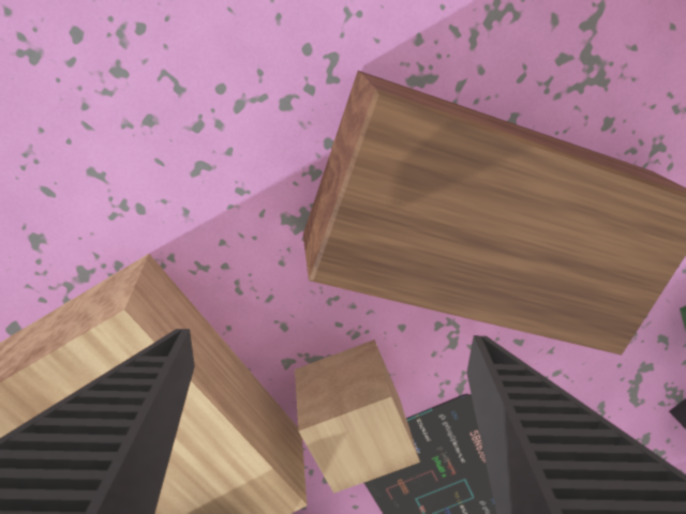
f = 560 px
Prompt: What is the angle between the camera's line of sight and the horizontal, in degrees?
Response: 63°

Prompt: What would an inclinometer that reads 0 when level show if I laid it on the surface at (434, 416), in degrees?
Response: 0°

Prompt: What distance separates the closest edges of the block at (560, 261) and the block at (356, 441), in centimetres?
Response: 3.2 cm

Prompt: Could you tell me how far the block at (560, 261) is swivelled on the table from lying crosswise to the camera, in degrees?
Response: 19°

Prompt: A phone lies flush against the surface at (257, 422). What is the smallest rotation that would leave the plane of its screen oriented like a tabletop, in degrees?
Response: 90°

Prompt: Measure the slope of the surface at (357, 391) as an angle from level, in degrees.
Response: 90°

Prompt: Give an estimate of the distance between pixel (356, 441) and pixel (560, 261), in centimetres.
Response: 8.2 cm

